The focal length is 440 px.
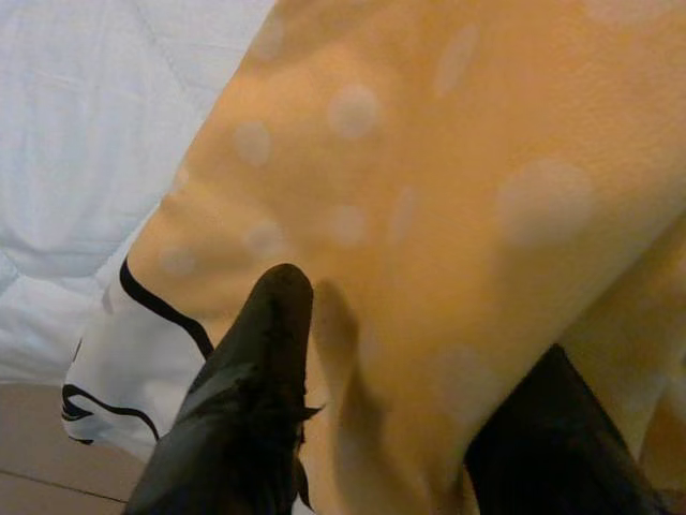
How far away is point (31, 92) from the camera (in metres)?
0.163

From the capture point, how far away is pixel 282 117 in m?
0.108

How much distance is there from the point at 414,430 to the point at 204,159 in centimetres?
8.9

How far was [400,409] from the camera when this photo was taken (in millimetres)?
72

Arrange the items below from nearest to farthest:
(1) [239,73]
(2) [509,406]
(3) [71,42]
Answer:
(2) [509,406]
(1) [239,73]
(3) [71,42]

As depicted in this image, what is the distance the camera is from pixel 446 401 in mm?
62

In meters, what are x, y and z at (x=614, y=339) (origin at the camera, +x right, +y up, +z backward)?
(0.046, -0.014, -0.073)

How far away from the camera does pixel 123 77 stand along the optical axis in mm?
153

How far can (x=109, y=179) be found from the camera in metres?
0.156

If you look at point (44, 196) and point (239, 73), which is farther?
point (44, 196)

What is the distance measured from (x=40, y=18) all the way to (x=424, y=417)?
192mm

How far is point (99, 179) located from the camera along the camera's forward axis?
0.518 feet

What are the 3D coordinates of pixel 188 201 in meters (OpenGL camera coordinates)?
(-0.044, 0.015, -0.124)

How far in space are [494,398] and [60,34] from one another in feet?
0.619

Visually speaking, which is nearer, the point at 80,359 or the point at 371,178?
the point at 371,178

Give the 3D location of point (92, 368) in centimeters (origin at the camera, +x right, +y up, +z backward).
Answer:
(-10.1, -4.6, -17.5)

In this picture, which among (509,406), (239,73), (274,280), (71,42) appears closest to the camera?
(509,406)

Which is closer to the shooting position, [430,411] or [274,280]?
[430,411]

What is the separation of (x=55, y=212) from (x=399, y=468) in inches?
6.26

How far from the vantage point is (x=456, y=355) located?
0.060 m

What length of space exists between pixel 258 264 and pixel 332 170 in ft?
0.118

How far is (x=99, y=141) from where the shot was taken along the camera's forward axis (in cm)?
15.7
